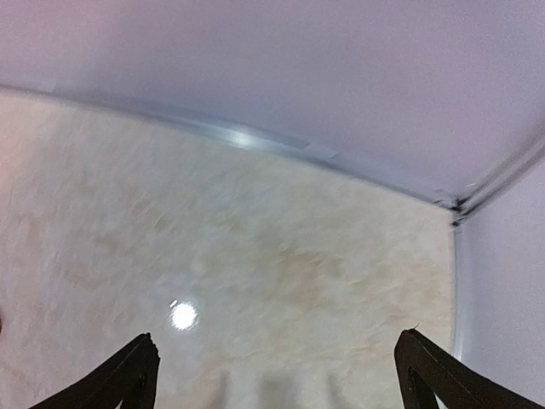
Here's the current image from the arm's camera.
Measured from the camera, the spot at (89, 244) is 28.5 centimeters away.
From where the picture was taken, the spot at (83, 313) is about 24.7 centimeters away.
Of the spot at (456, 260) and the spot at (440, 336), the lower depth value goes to the spot at (440, 336).
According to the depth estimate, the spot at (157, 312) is 26.6 centimeters from the camera.
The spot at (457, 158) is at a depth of 36.4 centimeters.
